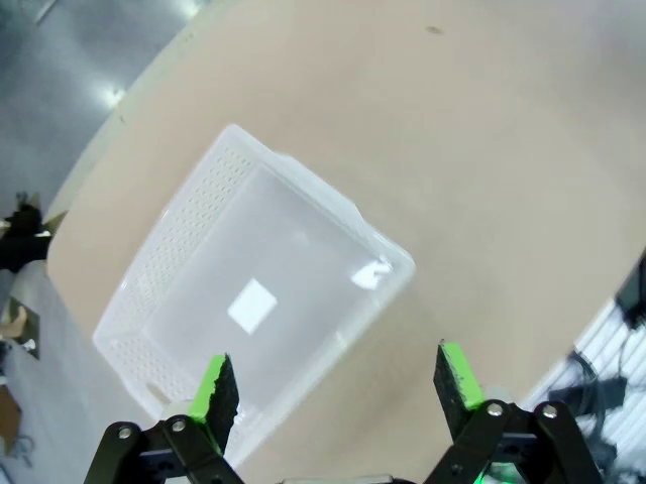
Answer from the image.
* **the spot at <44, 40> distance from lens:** 163.3 cm.
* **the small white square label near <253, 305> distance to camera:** 38.6 cm.
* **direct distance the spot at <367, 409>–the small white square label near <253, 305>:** 16.7 cm.
